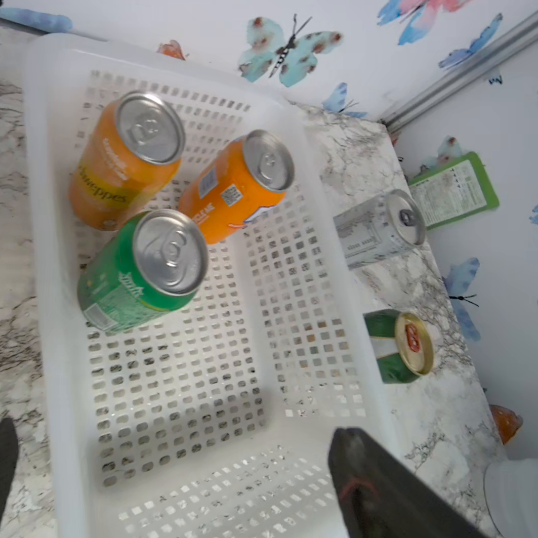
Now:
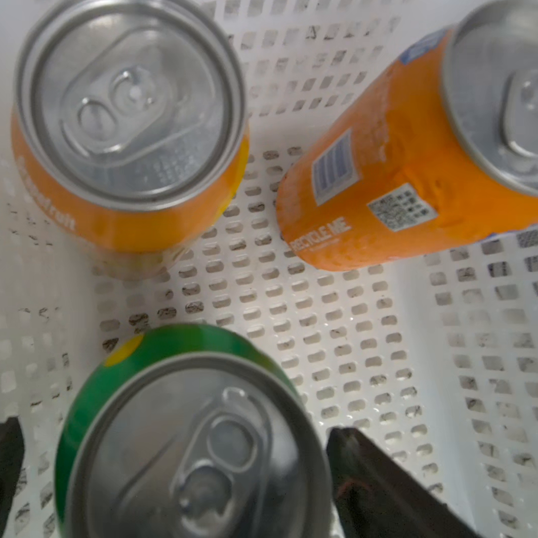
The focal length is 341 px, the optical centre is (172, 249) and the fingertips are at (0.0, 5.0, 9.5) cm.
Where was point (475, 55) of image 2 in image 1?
[252, 146]
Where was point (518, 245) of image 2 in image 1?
[274, 222]
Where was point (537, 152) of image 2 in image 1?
[269, 177]
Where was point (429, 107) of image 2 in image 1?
[239, 157]
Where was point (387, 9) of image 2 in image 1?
[230, 124]
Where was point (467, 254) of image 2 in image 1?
[258, 229]
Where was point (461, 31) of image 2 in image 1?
[248, 136]
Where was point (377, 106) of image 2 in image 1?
[224, 156]
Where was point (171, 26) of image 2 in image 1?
[163, 111]
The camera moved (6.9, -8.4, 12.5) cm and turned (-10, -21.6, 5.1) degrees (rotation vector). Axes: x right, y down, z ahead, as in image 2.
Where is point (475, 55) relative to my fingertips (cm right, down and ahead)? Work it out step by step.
Match in image 1: (252, 146)
Lens distortion: small
Corrected for the turn = (252, 146) rotated by (10, 21.6, -5.1) degrees = (407, 33)
Shift in x = 407 - 475 = -68 px
Pixels from centre = 407 - 172 = 235 px
Depth = (focal length * move right - pixels from centre * move ahead) / shift = (341 * 6.9 - 235 * 12.5) / (-68) = (2352.9 - 2937.5) / (-68) = -584.6 / (-68) = 8.6 cm
Right of the camera: about 7.6 cm
Down from the camera: about -4.6 cm
Offset = (right, down, depth) - fingertips = (7.6, -4.6, 8.6) - (0.0, 5.0, 9.5) = (7.6, -9.6, -0.9) cm
Is that point where the fingertips would close? no
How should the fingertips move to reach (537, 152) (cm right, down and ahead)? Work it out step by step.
Match in image 1: (269, 177)
Lens distortion: small
Corrected for the turn = (269, 177) rotated by (10, 21.6, -5.1) degrees = (434, 70)
Shift in x = 434 - 537 = -103 px
Pixels from centre = 434 - 172 = 262 px
Depth = (focal length * move right - pixels from centre * move ahead) / shift = (341 * 6.9 - 262 * 12.5) / (-103) = (2352.9 - 3275) / (-103) = -922.1 / (-103) = 9.0 cm
Right of the camera: about 9.7 cm
Down from the camera: about -2.4 cm
Offset = (right, down, depth) - fingertips = (9.7, -2.4, 9.0) - (0.0, 5.0, 9.5) = (9.7, -7.4, -0.5) cm
Is that point where the fingertips would close? no
